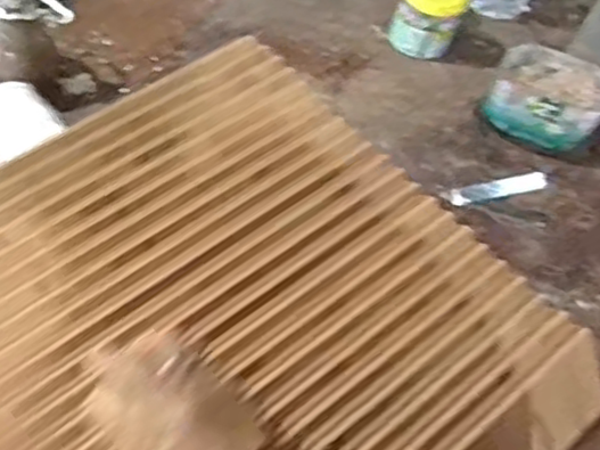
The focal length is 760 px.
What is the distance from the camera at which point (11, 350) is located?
0.567m

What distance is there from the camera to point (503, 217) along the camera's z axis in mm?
776

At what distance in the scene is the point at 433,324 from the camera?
2.059ft

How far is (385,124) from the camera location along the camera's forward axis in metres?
0.846

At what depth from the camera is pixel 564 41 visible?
3.103ft

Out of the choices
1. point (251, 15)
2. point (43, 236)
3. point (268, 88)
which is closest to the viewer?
point (43, 236)

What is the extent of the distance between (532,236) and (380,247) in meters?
0.179

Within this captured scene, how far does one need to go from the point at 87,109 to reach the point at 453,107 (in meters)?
0.388

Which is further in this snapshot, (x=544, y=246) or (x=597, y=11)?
(x=597, y=11)

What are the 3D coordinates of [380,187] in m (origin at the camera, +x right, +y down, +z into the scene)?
(0.066, -0.034, 0.697)

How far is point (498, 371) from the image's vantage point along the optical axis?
23.88 inches

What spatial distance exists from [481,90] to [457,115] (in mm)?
43

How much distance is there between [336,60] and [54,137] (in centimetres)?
36.0

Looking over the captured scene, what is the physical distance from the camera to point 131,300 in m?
0.592

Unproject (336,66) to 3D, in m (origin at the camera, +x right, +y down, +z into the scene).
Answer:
(0.037, -0.178, 0.875)

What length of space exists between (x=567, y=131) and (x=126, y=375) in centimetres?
52.1

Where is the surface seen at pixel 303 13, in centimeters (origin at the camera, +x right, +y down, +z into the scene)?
(0.2, -24.7, 90.0)

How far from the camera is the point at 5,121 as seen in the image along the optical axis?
2.190 feet

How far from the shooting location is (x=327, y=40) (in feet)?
2.925

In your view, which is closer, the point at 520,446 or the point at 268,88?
the point at 520,446

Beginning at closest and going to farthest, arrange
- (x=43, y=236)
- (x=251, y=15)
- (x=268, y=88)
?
(x=43, y=236)
(x=268, y=88)
(x=251, y=15)

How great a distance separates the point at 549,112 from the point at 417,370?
0.330 meters

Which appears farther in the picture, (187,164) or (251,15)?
(251,15)
